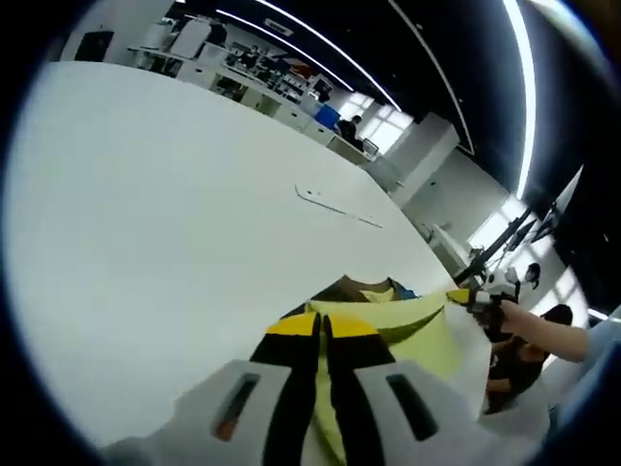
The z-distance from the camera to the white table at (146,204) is 14.8 cm.
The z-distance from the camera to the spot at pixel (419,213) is 469.9 cm.
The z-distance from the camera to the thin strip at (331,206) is 42.9 cm.
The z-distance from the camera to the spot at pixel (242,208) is 24.6 cm.
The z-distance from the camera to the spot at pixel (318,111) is 229.8 cm.
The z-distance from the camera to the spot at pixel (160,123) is 24.9 cm.
